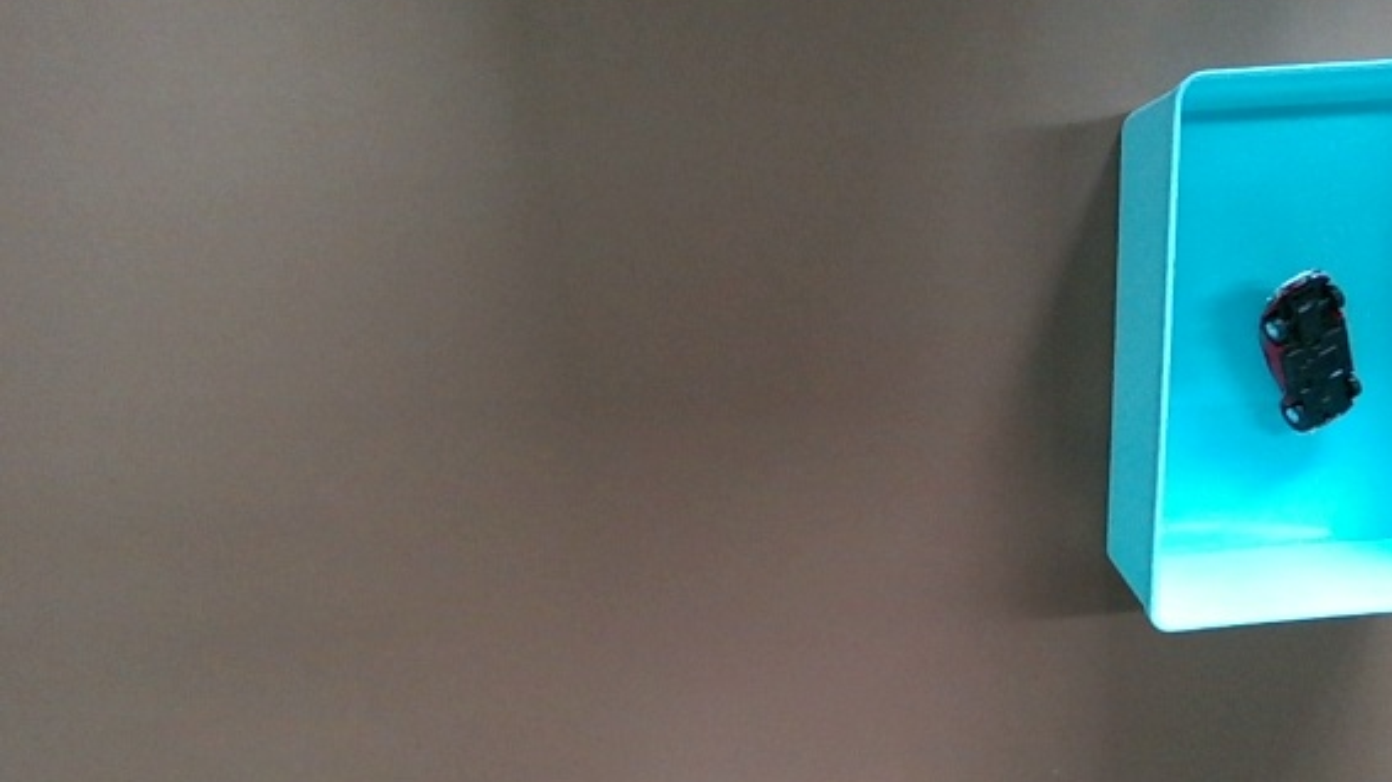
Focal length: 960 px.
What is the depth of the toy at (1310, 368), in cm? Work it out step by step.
True size ≈ 10.4 cm
Edges: (1294, 275), (1321, 426)
Size in pixels = √((1321 - 1294)² + (426 - 275)²) = 153 px
Distance = focal length · true size / size in pixels = 960 · 10.4 / 153 = 65.3 cm
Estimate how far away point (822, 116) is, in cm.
58.7
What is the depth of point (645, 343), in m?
0.62
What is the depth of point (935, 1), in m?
0.57
